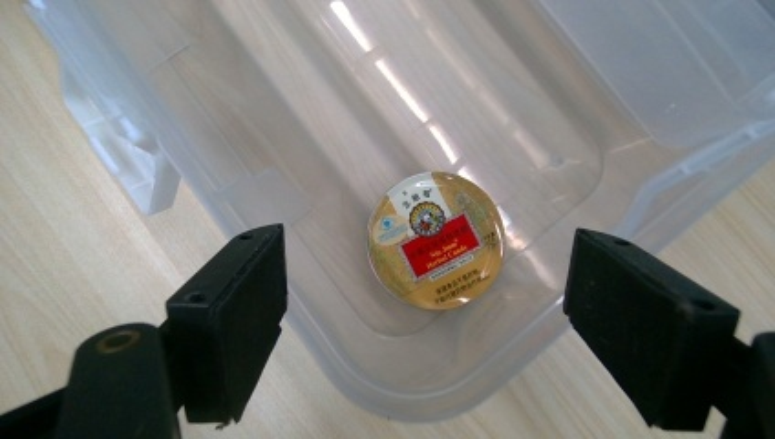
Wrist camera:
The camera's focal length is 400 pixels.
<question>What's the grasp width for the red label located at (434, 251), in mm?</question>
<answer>Best guess: 16 millimeters.</answer>
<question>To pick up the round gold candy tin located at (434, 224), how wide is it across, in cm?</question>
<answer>Around 6.7 centimeters, I'd say.</answer>
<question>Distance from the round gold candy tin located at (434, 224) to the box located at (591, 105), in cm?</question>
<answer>~13.2 centimeters</answer>
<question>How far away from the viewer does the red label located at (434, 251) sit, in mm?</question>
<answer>200 millimeters, roughly.</answer>
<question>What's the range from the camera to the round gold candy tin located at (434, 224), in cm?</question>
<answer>Around 20.1 centimeters.</answer>
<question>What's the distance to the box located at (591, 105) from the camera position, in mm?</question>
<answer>That's 243 millimeters.</answer>
